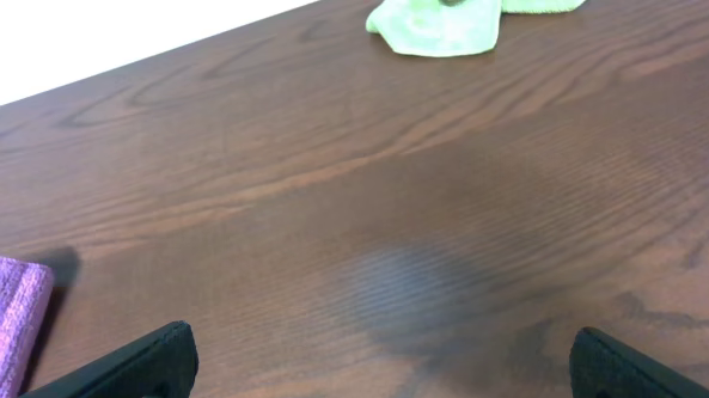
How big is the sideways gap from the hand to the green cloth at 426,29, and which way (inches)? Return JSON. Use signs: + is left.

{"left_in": -2.0}

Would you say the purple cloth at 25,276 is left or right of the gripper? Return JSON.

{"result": "left"}

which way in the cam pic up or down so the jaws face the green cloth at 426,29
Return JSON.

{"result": "up"}

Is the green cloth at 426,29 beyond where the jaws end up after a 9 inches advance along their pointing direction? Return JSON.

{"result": true}

